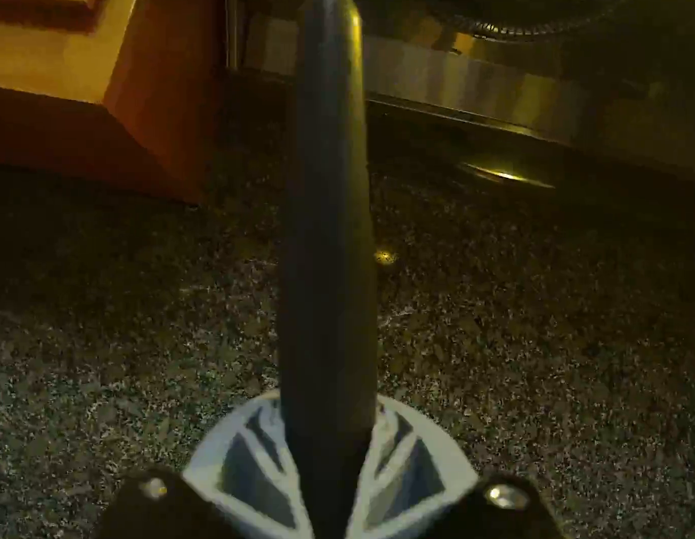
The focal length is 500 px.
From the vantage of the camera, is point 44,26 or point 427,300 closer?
point 44,26

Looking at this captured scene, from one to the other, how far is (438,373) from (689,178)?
1.256 ft

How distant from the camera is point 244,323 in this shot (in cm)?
55.8

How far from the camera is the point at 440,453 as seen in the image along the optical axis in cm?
9.1

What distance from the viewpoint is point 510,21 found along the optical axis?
0.433 meters

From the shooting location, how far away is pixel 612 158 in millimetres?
561

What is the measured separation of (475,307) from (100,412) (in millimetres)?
448

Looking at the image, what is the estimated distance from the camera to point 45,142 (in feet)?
1.336

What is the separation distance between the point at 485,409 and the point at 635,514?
0.784 ft

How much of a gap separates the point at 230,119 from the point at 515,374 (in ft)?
1.481

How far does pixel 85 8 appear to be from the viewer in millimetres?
284

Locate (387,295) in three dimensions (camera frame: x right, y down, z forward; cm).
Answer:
(4.7, 3.0, 57.2)

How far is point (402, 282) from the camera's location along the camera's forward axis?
1.883 feet

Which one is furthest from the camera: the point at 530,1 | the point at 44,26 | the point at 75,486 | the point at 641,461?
the point at 641,461

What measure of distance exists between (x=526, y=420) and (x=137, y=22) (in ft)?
1.814

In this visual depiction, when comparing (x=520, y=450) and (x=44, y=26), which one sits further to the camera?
(x=520, y=450)

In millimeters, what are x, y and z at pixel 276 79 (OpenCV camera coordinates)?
(-79, -211, 537)

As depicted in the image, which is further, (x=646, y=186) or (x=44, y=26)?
(x=646, y=186)

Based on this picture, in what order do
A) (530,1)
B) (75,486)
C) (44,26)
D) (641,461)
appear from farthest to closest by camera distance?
1. (641,461)
2. (75,486)
3. (530,1)
4. (44,26)

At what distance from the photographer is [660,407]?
58.1 cm

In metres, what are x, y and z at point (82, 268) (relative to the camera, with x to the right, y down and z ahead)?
(-0.308, 0.000, 0.551)

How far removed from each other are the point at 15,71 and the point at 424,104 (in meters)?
0.398

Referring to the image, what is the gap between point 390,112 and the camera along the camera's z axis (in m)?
0.551
